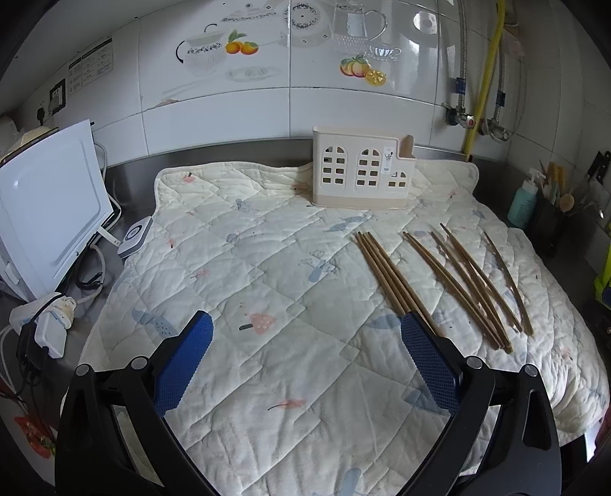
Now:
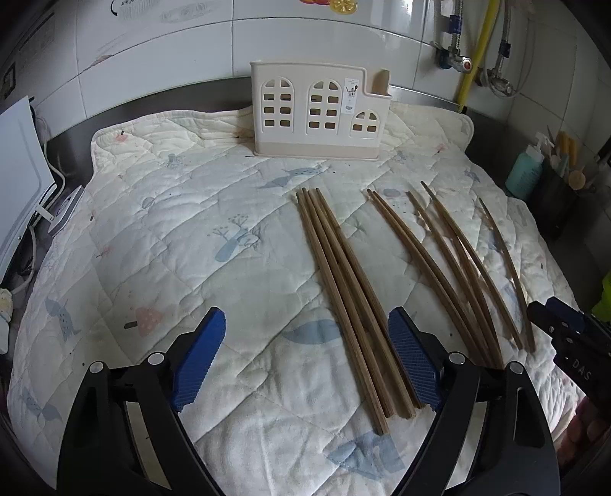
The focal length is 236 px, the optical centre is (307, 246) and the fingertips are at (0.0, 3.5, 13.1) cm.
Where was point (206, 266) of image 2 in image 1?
[302, 285]
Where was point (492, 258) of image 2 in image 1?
[495, 274]
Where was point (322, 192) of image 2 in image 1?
[373, 234]
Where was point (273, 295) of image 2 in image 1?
[356, 301]
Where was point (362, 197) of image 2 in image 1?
[400, 238]
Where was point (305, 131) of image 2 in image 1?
[354, 187]
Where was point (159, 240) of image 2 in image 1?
[255, 267]
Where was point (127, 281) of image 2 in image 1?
[234, 296]
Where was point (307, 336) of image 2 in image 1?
[381, 324]
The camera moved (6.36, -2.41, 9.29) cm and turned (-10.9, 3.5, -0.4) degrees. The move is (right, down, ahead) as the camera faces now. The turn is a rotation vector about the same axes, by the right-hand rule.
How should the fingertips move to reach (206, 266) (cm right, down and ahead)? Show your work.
Same point in image 1: (302, 285)
Lens distortion: too large to triangulate
Depth ≈ 18.9 cm
Right of the camera ≈ -8.8 cm
Down from the camera ≈ 1.7 cm
From the fingertips = (right, down, depth) − fingertips = (-8.8, 1.7, 18.9) − (0.0, 3.5, 13.1) = (-8.8, -1.8, 5.8) cm
Between the fingers? no
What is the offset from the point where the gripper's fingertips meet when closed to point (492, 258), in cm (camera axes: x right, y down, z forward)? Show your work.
Same point in image 1: (495, 274)
Lens distortion: too large to triangulate
Depth ≈ 21.4 cm
Right of the camera ≈ 21.7 cm
Down from the camera ≈ 1.4 cm
From the fingertips = (right, down, depth) − fingertips = (21.7, 1.4, 21.4) − (0.0, 3.5, 13.1) = (21.7, -2.1, 8.3) cm
Between the fingers? no
